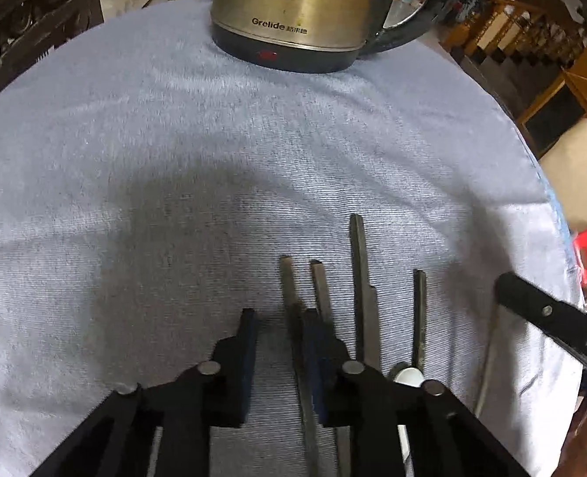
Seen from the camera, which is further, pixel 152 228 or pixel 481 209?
pixel 481 209

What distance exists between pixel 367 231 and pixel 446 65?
1.296ft

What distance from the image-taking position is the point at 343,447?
115 mm

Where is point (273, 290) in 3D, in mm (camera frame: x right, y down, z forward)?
(-11, 27, 141)

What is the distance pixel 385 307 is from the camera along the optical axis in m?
0.151

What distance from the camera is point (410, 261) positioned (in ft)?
0.550

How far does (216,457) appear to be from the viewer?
102mm

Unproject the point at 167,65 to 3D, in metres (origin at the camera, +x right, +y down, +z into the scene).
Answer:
(-0.111, -0.160, 0.189)

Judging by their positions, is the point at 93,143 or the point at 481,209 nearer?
the point at 93,143

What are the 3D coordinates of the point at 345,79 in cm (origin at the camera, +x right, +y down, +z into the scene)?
(5.3, -15.6, 22.7)

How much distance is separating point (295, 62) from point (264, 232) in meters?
0.170

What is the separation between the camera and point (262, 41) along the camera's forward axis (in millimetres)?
195

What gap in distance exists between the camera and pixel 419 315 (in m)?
0.153

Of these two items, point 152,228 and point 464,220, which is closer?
point 152,228

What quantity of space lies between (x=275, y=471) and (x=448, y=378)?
12.6 cm

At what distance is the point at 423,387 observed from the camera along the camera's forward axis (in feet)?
0.224

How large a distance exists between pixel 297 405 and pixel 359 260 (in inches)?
3.53

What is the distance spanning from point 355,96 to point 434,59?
10.38 inches

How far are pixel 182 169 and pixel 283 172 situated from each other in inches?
2.53

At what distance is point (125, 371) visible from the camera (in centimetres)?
10.7

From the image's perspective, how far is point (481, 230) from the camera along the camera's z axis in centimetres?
19.8

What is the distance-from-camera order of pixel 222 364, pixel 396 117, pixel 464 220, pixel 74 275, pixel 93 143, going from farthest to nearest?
pixel 396 117
pixel 464 220
pixel 93 143
pixel 74 275
pixel 222 364

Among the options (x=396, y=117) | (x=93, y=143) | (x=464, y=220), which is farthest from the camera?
(x=396, y=117)
